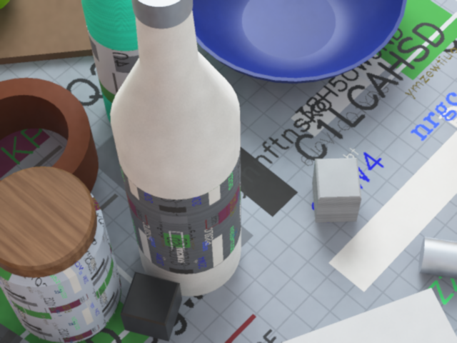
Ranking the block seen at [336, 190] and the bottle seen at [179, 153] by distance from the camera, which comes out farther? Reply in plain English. The block is deeper.
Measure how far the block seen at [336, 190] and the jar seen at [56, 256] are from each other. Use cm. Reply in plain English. My estimate is 22.3 centimetres.
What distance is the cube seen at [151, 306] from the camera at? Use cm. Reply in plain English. Roughly 67.0 centimetres.
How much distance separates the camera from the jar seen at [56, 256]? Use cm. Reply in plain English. About 58.5 centimetres.
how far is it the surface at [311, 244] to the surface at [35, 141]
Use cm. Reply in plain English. Straight line: 23.7 centimetres.
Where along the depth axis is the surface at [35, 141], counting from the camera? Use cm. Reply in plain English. The camera is 77.7 centimetres from the surface at [35, 141].
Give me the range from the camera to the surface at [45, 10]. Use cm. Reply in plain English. Approximately 83.3 centimetres.
